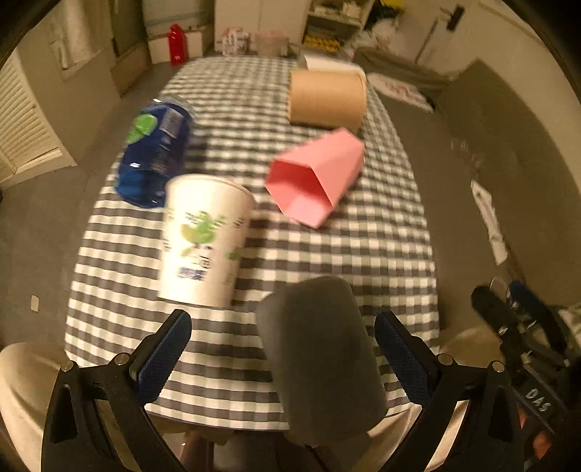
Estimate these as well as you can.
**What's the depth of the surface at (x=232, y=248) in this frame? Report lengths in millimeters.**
143

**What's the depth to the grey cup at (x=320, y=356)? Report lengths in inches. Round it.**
4

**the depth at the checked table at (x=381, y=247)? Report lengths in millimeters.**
209

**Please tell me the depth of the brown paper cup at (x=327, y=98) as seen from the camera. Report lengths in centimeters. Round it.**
21

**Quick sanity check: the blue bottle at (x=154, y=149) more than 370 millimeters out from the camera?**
nope

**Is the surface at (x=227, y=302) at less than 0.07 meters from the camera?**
nope

